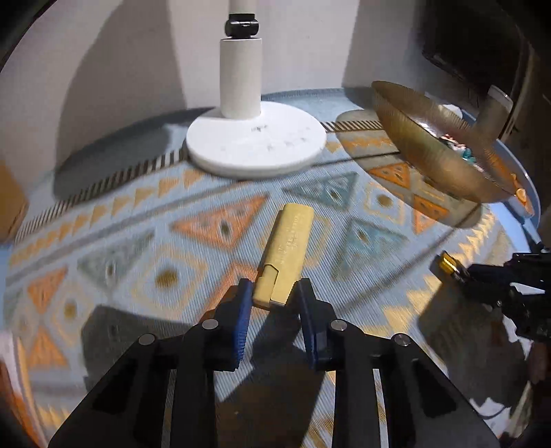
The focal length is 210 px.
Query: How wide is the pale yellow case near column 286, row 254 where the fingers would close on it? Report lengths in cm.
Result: ~2.5 centimetres
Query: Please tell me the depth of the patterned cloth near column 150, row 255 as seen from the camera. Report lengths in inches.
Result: ~5.4 inches
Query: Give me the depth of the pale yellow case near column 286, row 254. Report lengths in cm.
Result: ~13.3 centimetres
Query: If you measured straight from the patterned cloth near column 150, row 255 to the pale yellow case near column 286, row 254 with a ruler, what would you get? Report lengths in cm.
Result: ~10.0 centimetres
